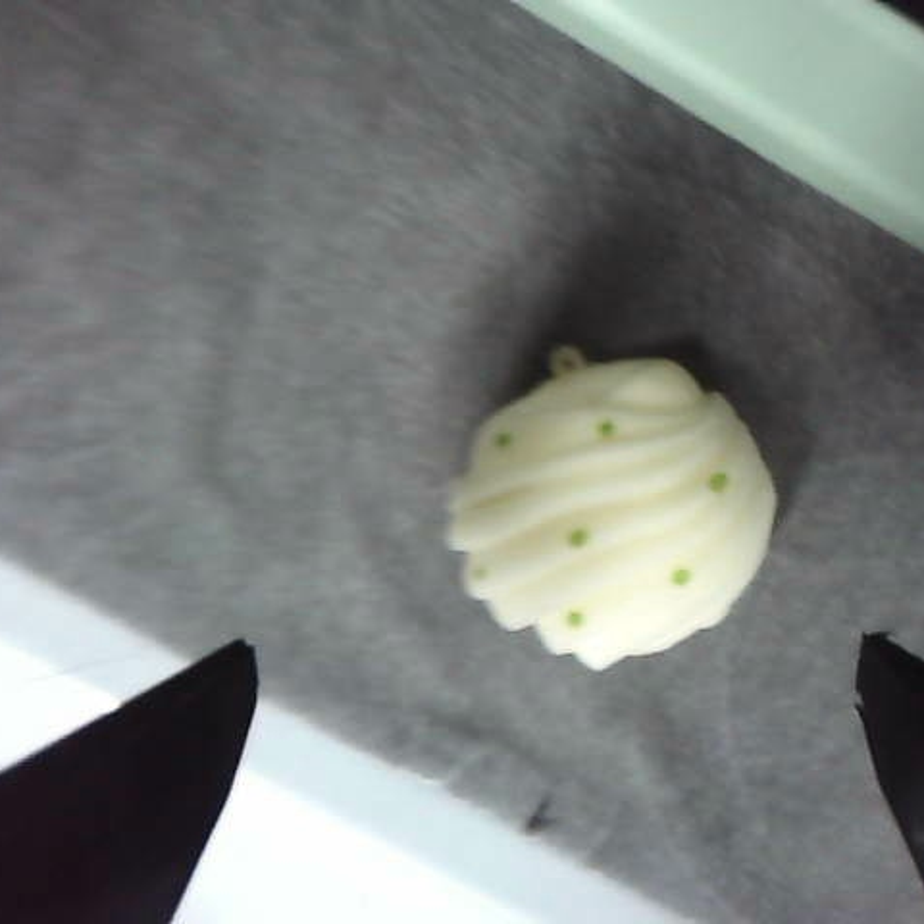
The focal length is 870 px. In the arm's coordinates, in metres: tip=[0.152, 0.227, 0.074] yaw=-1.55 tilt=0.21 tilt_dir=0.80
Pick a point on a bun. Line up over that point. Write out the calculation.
Bun: at (609, 509)
Spot straight below the gripper: (583, 601)
Offset right in the image ≈ 0.003 m
Offset up in the image ≈ 0.017 m
Image right, in the arm's axes = (cos(yaw), sin(yaw)) = (cos(-1.55), sin(-1.55)) = (0.021, -1.000)
Image up, in the arm's axes = (-sin(yaw), cos(yaw)) = (1.000, 0.021)
Move = offset right × image right + offset up × image up = 0.003 × (0.021, -1.000) + 0.017 × (1.000, 0.021) = (0.017, -0.003) m
Goal = tip + move = (0.152, 0.227) + (0.017, -0.003) = (0.169, 0.224) m
Distance to move = √(0.017² + (-0.003)²) = 0.017 m
Lined up before moving (within 0.02 m)? 0.017 < 0.02, so yes
